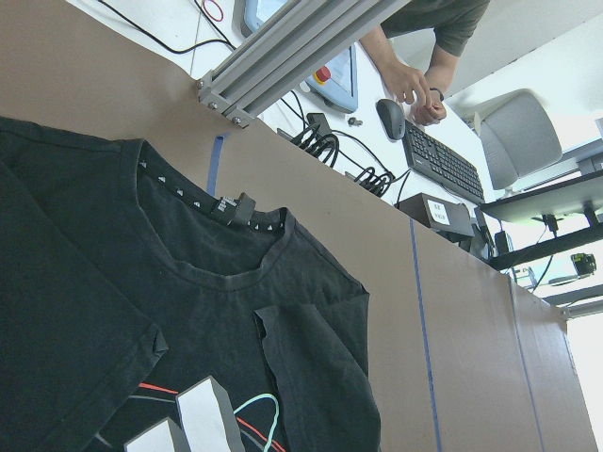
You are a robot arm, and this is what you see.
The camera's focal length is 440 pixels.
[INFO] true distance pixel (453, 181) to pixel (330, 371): 91.6 centimetres
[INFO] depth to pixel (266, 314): 43.6 centimetres
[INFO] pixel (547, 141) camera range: 232.7 centimetres
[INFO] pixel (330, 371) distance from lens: 45.7 centimetres
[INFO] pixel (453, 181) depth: 123.3 centimetres
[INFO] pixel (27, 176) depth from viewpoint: 31.8 centimetres
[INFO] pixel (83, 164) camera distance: 35.2 centimetres
